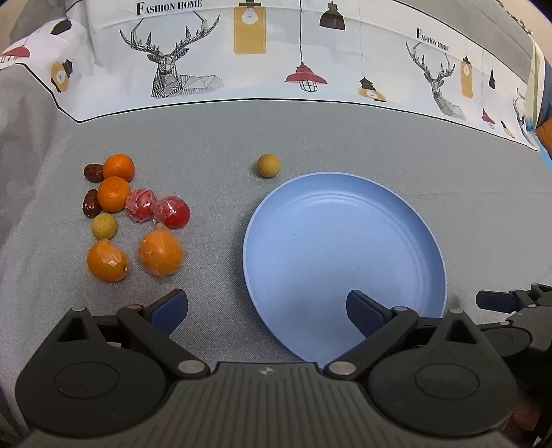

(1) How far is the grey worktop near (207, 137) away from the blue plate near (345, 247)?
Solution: It's about 0.222 m.
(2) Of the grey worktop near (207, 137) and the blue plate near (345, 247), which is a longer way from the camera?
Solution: That's the grey worktop.
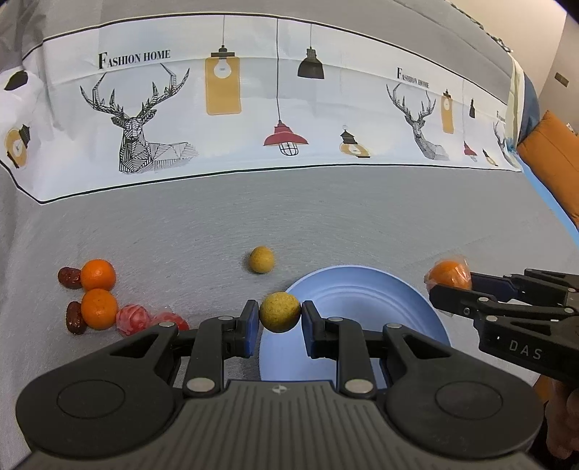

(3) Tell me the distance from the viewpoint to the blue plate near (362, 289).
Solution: About 0.277 m from the camera.
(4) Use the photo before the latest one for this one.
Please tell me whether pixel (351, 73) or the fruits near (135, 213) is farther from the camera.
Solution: Pixel (351, 73) sits farther back.
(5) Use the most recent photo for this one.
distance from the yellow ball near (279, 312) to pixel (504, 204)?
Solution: I'd say 0.717 m.
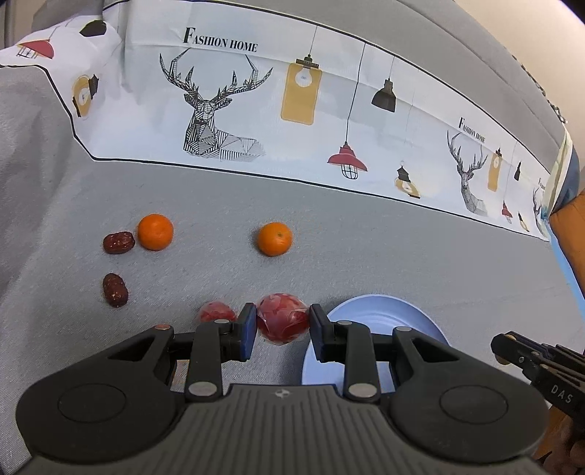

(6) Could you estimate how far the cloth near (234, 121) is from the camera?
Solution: Looks like 0.407 m.
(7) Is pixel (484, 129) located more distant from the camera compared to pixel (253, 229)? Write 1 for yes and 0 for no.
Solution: 1
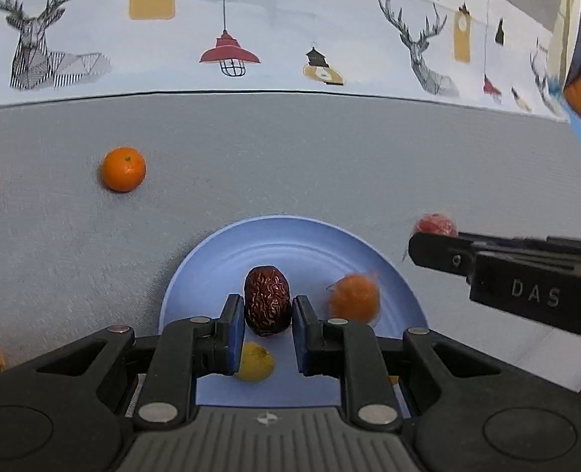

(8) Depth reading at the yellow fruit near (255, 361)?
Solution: Looks like 0.222 m.
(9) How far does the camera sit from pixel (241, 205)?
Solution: Around 0.323 m.
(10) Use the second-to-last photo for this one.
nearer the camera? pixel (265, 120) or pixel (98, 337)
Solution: Pretty sure it's pixel (98, 337).
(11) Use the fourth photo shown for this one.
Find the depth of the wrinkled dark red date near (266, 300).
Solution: I'd say 0.144 m.
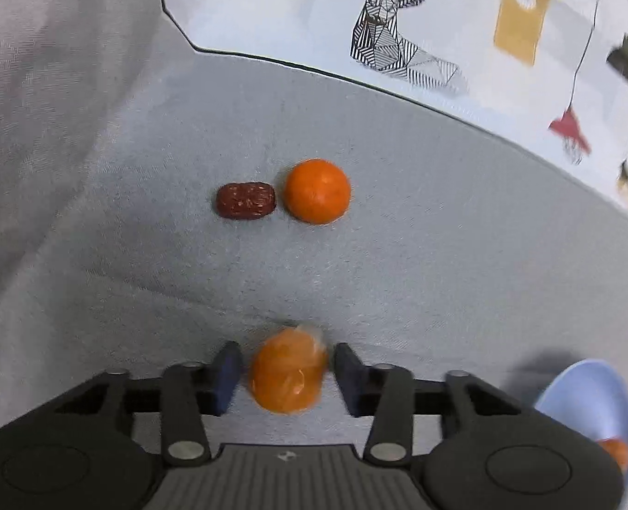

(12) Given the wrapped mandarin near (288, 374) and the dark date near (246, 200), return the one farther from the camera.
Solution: The dark date, by depth.
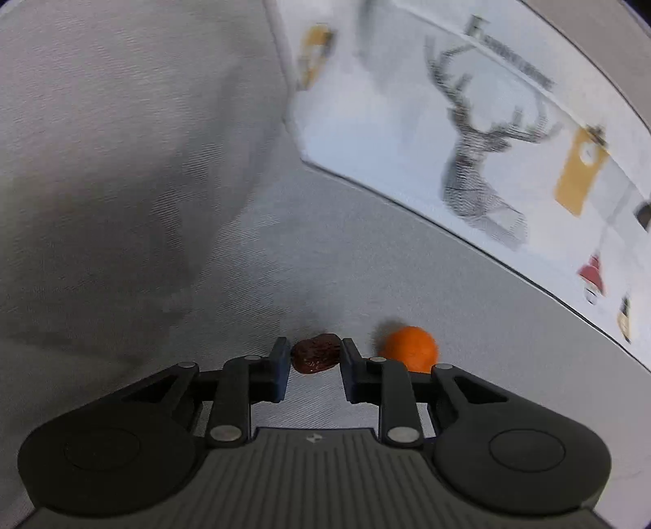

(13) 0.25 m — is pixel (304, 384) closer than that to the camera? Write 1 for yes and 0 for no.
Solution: 1
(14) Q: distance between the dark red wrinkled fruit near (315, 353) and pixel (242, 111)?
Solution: My estimate is 0.141 m.
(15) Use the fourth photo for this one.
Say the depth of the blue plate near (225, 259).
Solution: The blue plate near (225, 259) sits about 0.272 m away.
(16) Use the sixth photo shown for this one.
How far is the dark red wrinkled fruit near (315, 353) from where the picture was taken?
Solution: Around 0.147 m.
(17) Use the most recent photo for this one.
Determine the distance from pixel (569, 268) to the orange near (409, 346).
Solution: Estimated: 0.292 m.
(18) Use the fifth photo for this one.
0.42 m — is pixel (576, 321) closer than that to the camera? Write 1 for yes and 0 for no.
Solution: 1
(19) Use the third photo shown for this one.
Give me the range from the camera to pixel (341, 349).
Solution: Estimated at 0.099 m.
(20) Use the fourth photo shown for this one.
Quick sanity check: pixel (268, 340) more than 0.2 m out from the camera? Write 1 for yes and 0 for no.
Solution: 1
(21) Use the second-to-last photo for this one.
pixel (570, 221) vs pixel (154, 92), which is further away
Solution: pixel (570, 221)
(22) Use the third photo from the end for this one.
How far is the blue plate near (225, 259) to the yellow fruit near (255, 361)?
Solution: Roughly 0.083 m.
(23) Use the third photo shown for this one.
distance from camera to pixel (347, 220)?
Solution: Depth: 0.385 m.
